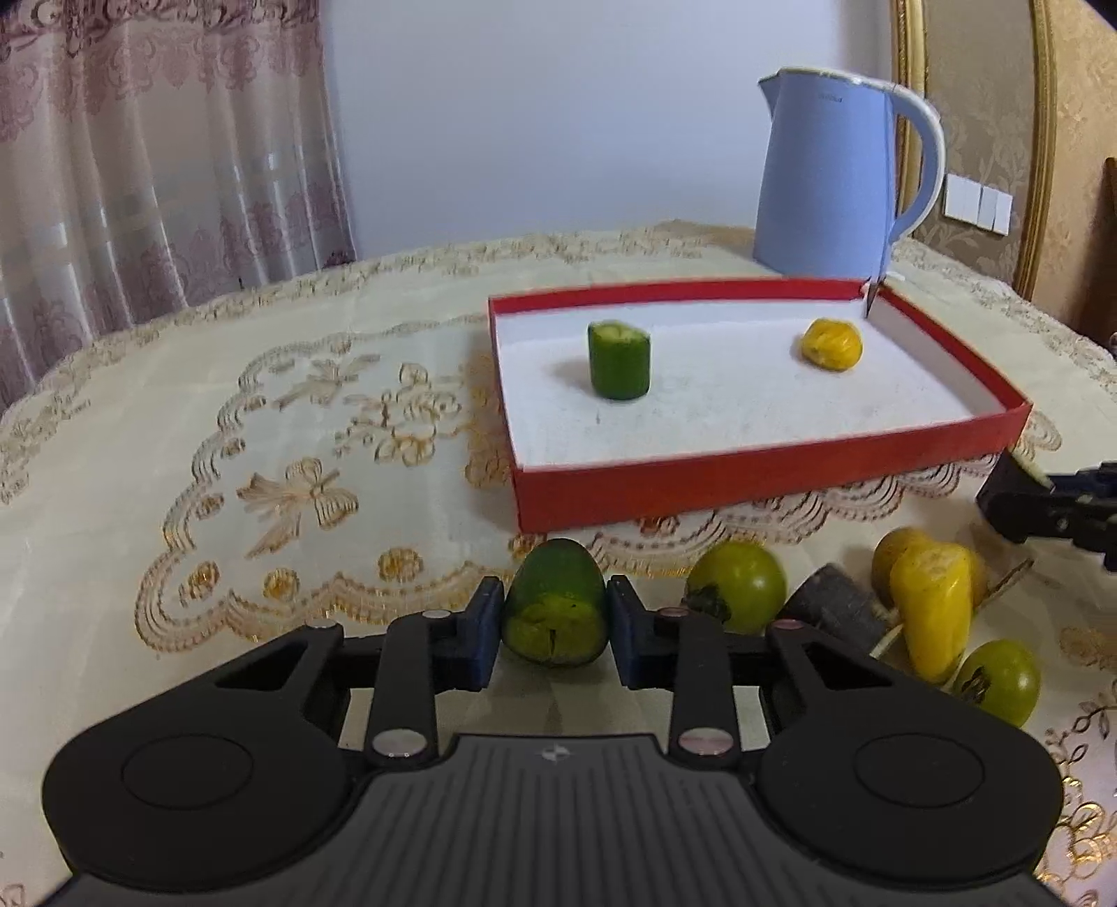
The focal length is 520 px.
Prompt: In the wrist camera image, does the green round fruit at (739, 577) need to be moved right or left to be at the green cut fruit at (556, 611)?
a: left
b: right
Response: a

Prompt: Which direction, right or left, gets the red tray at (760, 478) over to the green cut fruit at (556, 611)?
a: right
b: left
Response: b

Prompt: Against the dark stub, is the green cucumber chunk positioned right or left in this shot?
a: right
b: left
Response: b

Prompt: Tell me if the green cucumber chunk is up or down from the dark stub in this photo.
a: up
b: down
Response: a

